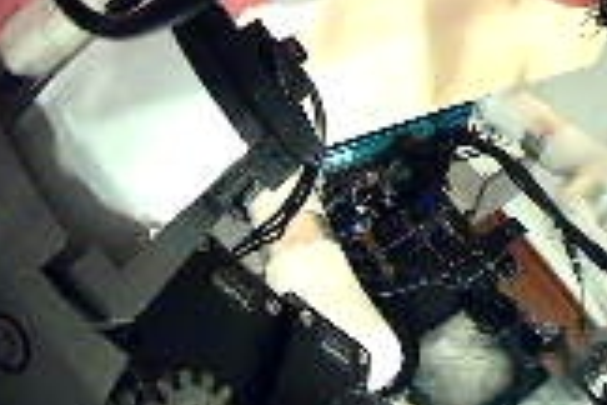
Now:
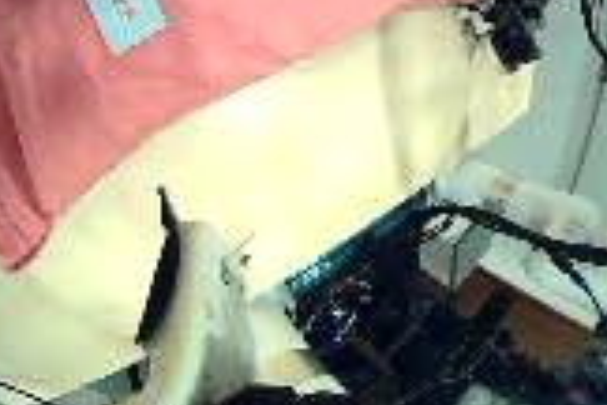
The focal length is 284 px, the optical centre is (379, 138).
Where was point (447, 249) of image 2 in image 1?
[475, 182]
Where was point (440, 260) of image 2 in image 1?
[466, 188]
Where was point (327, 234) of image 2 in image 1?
[368, 116]
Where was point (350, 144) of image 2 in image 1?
[409, 32]
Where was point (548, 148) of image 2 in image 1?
[603, 113]
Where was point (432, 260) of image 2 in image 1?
[459, 182]
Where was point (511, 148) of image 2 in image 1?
[567, 102]
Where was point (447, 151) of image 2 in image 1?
[502, 73]
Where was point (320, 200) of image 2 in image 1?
[369, 80]
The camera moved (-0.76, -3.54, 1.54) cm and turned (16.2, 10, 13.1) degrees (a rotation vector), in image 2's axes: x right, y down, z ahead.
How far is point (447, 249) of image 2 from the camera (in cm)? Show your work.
Match in image 1: (475, 182)
Lens distortion: small
Without the rotation = (475, 182) rotated by (-16.2, -10, -13.1) degrees = (444, 247)
Disparity in x = 444 − 447 = -3 px, too small to triangulate
Estimated depth ≈ 127.6 cm
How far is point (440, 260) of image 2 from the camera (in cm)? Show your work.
Match in image 1: (466, 188)
Lens distortion: too large to triangulate
Estimated depth ≈ 136.7 cm
